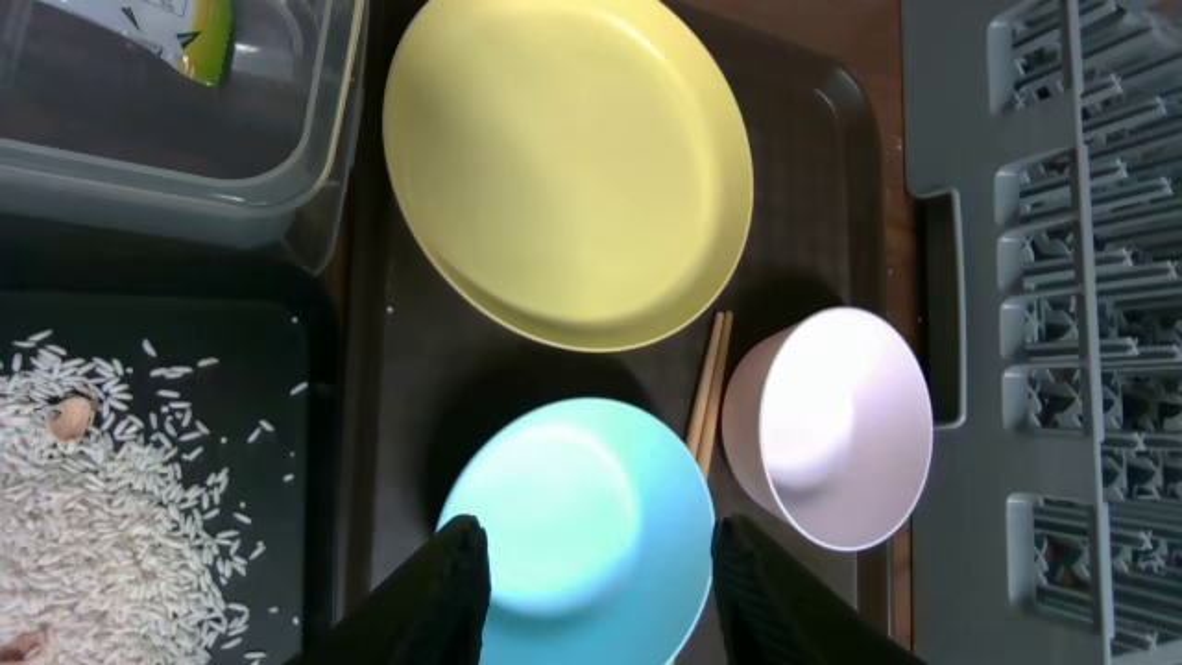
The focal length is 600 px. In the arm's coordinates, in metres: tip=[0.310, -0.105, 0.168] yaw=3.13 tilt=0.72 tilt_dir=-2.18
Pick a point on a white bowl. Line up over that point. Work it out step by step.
White bowl: at (826, 407)
Going straight down, the gripper lands at: (407, 457)
Offset right in the image ~ 0.230 m
Offset up in the image ~ 0.024 m
Image right, in the arm's axes = (cos(yaw), sin(yaw)) = (cos(3.13), sin(3.13)) = (-1.000, 0.012)
Image up, in the arm's axes = (-sin(yaw), cos(yaw)) = (-0.012, -1.000)
Move = offset right * image right + offset up * image up = 0.230 * (-1.000, 0.012) + 0.024 * (-0.012, -1.000) = (-0.230, -0.021) m
Goal = tip + move = (0.310, -0.105) + (-0.230, -0.021) = (0.080, -0.126) m
Distance to move = sqrt((-0.230)**2 + (-0.021)**2) = 0.231 m
Already lined up (within 0.02 m)? 0.231 >= 0.02, so no
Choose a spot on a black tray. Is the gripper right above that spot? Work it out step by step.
Black tray: at (108, 287)
Going straight down, the gripper lands at: (407, 457)
Offset right in the image ~ -0.105 m
Offset up in the image ~ 0.062 m
Image right, in the arm's axes = (cos(yaw), sin(yaw)) = (cos(3.13), sin(3.13)) = (-1.000, 0.012)
Image up, in the arm's axes = (-sin(yaw), cos(yaw)) = (-0.012, -1.000)
Move = offset right * image right + offset up * image up = -0.105 * (-1.000, 0.012) + 0.062 * (-0.012, -1.000) = (0.104, -0.063) m
Goal = tip + move = (0.310, -0.105) + (0.104, -0.063) = (0.414, -0.168) m
Distance to move = sqrt(0.104**2 + (-0.063)**2) = 0.122 m
Lined up (within 0.02 m)? 0.122 >= 0.02, so no
